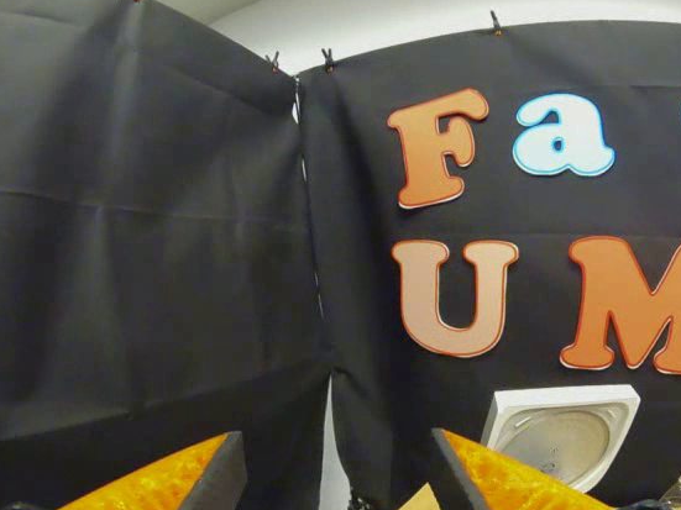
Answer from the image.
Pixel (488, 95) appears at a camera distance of 0.873 meters.
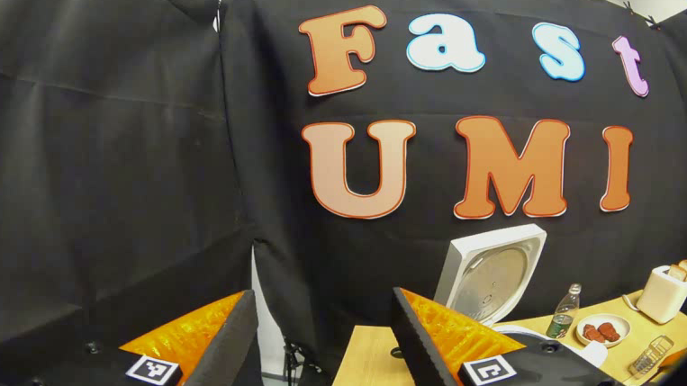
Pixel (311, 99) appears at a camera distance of 0.836 meters.
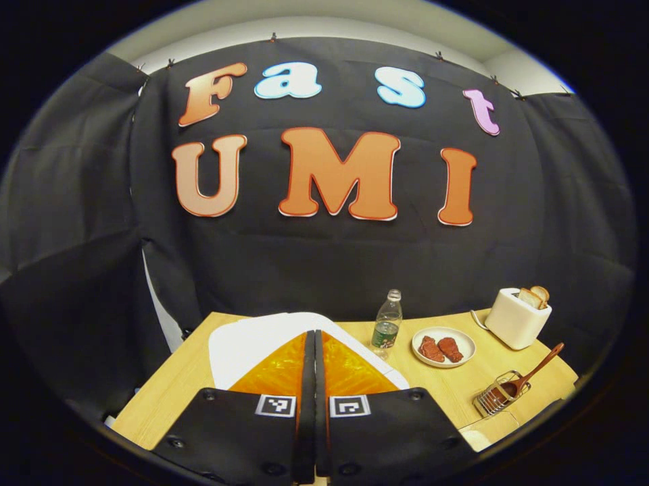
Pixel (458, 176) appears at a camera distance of 0.603 meters.
